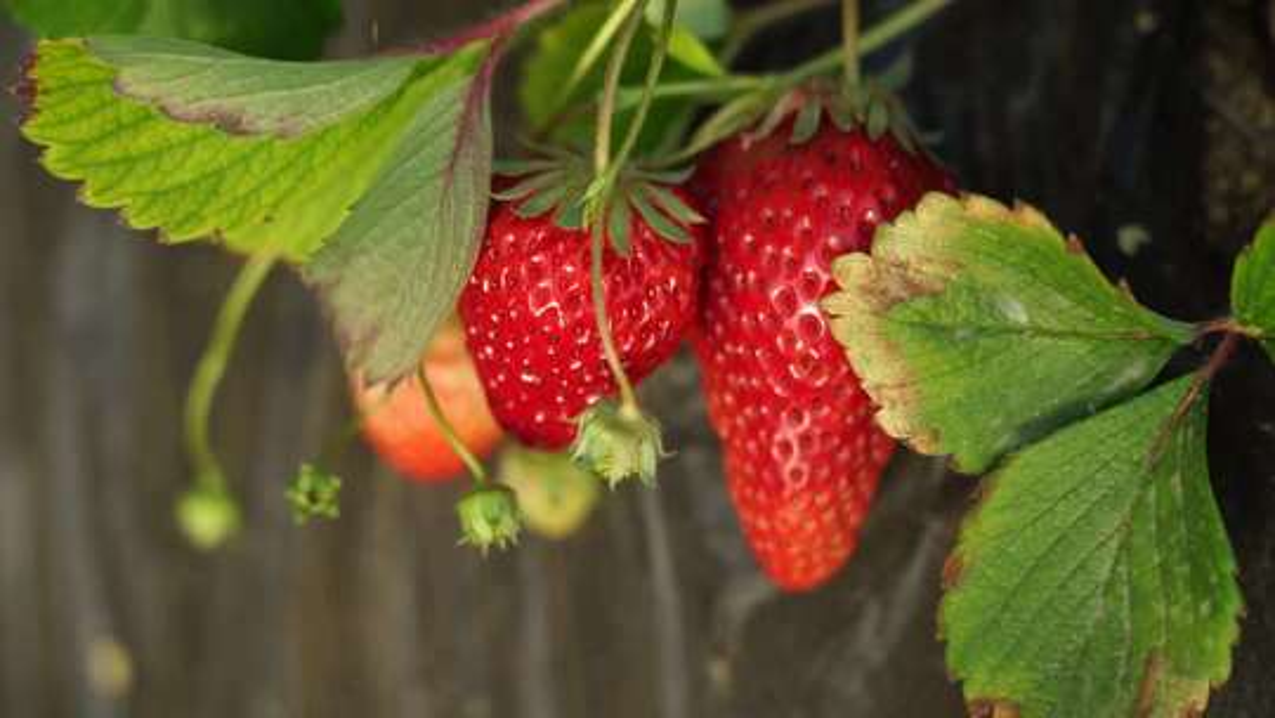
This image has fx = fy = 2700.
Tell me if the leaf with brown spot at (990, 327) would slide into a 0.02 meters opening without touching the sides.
no
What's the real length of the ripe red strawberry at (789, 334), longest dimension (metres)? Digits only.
0.061
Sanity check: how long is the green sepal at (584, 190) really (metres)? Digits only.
0.028
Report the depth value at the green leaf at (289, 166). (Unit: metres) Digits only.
0.347
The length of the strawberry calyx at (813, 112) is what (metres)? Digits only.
0.031
